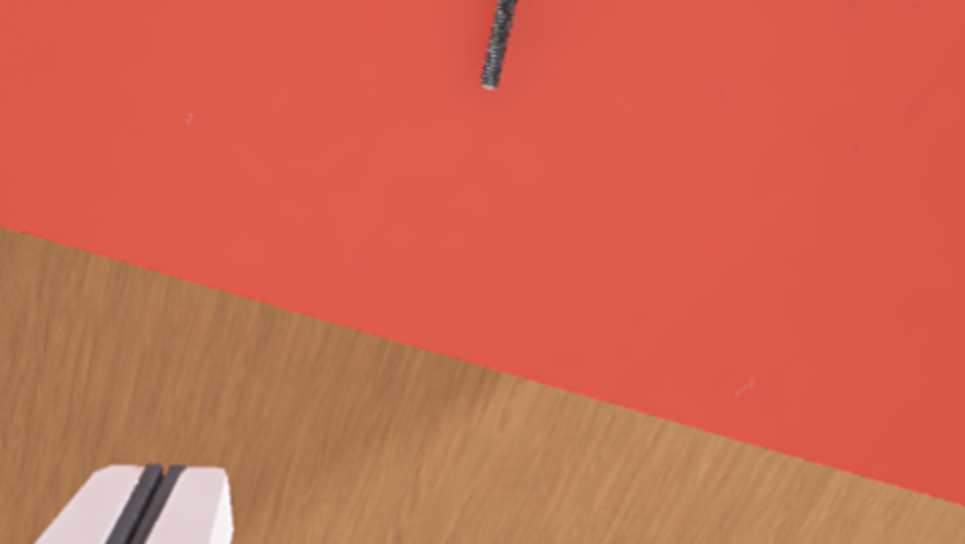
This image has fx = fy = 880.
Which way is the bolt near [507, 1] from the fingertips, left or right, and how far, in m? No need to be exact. Looks like 0.04m right.
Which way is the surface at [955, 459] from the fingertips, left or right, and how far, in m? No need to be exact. Looks like 0.25m right.
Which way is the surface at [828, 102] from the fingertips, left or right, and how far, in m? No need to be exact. Looks like 0.16m right.
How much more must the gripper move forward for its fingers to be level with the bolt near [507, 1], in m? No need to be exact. Roughly 0.24m ahead of the tips.
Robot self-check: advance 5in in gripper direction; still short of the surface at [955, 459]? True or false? True.
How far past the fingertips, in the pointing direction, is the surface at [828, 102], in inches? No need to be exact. Roughly 10in.
